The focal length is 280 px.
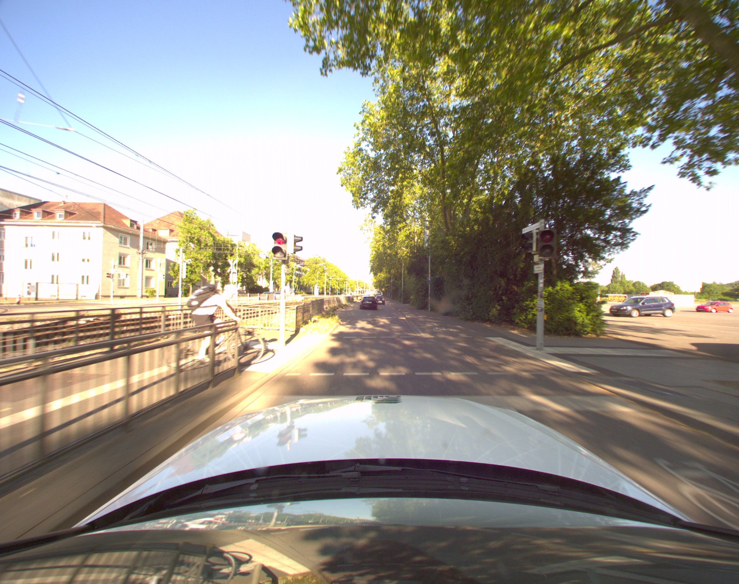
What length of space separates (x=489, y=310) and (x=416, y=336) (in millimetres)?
4836

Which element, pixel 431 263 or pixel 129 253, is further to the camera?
pixel 129 253

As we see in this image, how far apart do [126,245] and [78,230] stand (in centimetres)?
512

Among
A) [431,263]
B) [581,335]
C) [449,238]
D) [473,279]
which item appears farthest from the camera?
[431,263]

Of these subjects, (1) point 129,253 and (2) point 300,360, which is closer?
(2) point 300,360

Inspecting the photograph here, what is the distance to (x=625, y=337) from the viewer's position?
9.89 m

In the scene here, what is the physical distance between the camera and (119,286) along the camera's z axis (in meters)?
40.5

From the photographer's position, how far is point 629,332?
11203 millimetres

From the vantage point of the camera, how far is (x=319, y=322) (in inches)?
560

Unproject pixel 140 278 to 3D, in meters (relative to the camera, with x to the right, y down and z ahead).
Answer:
(-32.73, -1.62, 38.64)

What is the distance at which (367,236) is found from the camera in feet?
133

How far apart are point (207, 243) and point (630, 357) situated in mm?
58708

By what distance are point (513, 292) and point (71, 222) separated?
55.5 meters

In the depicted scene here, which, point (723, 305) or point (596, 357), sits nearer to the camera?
point (596, 357)

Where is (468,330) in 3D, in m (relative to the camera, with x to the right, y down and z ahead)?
(3.78, 1.61, 11.18)

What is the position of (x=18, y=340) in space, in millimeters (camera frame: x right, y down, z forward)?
(-6060, 847, 4708)

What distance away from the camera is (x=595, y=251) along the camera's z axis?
9.66 m

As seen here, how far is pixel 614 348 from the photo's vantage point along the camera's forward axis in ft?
26.3

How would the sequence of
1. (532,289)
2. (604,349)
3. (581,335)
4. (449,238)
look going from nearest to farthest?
1. (604,349)
2. (581,335)
3. (532,289)
4. (449,238)

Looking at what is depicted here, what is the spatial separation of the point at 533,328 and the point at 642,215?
4990 millimetres

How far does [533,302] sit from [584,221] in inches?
131

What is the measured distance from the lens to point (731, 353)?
7.28 m

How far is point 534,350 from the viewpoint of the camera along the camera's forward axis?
24.1 ft
